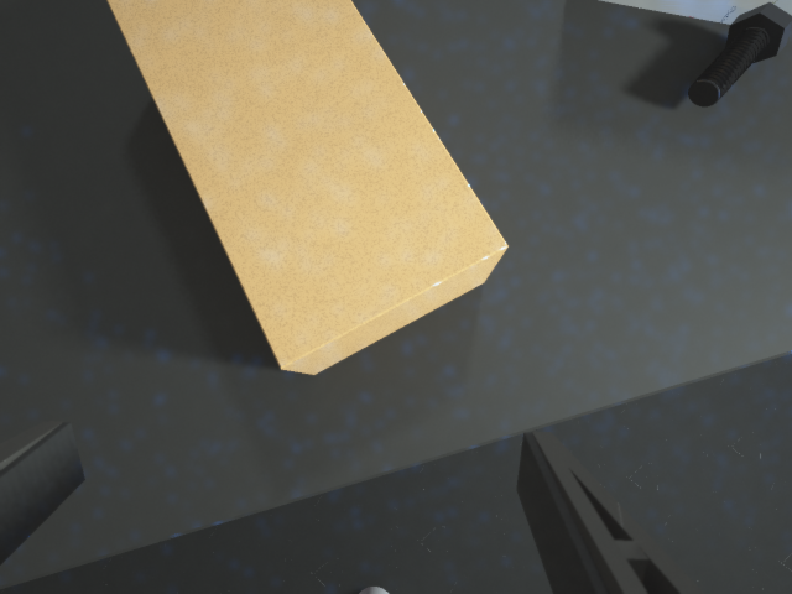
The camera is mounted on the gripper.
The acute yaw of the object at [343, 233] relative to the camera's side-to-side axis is 62 deg.
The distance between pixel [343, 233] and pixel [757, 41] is 30 cm.
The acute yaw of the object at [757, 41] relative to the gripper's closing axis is 47 deg.
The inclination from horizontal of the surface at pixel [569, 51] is 0 deg.
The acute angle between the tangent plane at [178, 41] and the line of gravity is 90 deg.
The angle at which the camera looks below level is 77 deg.
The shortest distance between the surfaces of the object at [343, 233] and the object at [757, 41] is 18 cm.
